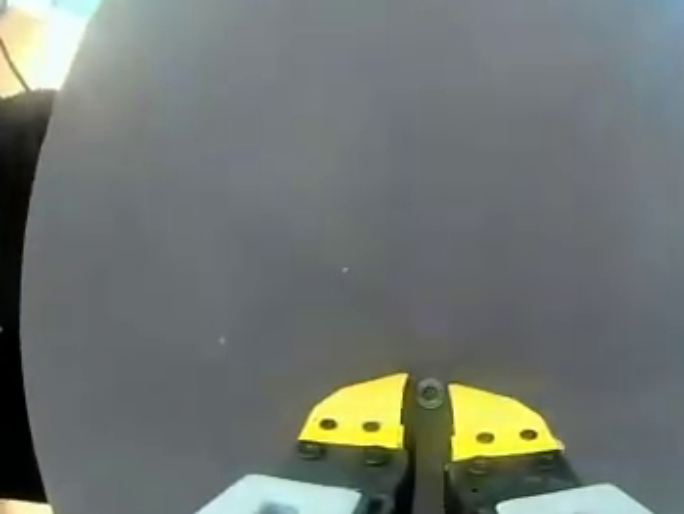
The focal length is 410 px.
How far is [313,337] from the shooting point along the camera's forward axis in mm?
137

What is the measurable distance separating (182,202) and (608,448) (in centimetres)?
17.9

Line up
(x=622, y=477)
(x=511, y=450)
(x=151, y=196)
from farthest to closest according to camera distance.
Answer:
(x=151, y=196) → (x=622, y=477) → (x=511, y=450)

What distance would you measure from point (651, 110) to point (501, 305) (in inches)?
3.86

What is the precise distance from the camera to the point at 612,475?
0.358ft

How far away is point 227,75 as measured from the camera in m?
0.158

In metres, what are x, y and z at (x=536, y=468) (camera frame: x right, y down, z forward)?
(0.033, 0.041, 0.065)

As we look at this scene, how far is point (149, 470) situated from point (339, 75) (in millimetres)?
179

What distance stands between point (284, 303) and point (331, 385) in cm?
3.1

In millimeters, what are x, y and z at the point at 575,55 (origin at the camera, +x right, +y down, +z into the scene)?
(89, -78, 128)

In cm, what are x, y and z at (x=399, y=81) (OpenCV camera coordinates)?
(2.0, -6.4, 14.2)

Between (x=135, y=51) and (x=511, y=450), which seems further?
(x=135, y=51)

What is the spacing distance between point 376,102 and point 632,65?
0.350ft

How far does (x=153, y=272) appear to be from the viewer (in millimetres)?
153

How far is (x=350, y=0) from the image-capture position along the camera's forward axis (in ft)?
0.495

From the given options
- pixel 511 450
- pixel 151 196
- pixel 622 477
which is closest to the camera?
pixel 511 450

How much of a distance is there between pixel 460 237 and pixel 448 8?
0.095 m

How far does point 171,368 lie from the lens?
147 mm

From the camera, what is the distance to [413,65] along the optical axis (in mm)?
141

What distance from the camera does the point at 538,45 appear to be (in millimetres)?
132

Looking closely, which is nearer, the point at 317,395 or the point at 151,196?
the point at 317,395

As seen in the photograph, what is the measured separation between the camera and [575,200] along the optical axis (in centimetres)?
12.4

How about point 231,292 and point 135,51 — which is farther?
point 135,51
